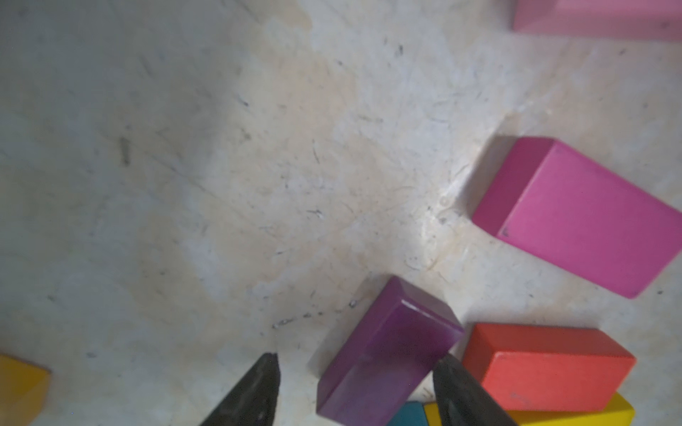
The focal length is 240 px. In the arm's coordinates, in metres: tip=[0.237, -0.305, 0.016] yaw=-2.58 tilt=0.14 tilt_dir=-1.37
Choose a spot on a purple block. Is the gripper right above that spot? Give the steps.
Purple block: pixel (387, 354)
Spot straight below the gripper: (348, 358)
Offset right in the picture ≈ 0.013 m
Offset up in the picture ≈ 0.013 m
Picture right, in the arm's axes = (cos(yaw), sin(yaw)) = (cos(-2.58), sin(-2.58)) = (-0.846, -0.533)
Picture up, in the arm's axes = (-sin(yaw), cos(yaw)) = (0.533, -0.846)
Move = offset right * picture right + offset up * picture up = 0.013 * (-0.846, -0.533) + 0.013 * (0.533, -0.846) = (-0.004, -0.018) m
Target = tip + move = (0.237, -0.305) + (-0.004, -0.018) = (0.233, -0.323) m
Distance to move = sqrt((-0.004)^2 + (-0.018)^2) = 0.018 m
Lined up (within 0.02 m)? 0.018 < 0.02, so yes
